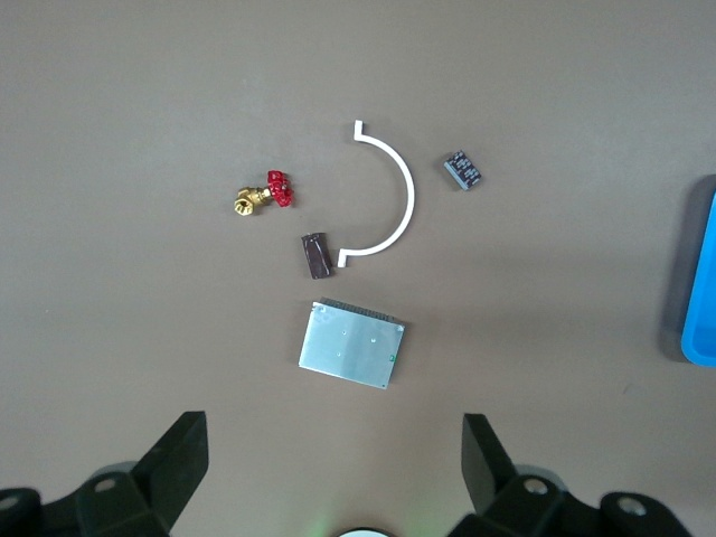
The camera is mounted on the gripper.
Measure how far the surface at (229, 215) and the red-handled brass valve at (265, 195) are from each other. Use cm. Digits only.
7.3

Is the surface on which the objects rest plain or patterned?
Plain

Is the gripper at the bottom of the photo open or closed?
It is open.

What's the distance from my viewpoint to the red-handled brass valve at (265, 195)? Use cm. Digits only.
58.5

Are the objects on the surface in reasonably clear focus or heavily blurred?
The objects are in reasonably clear focus.

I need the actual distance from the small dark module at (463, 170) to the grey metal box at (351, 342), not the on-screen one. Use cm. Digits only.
27.7

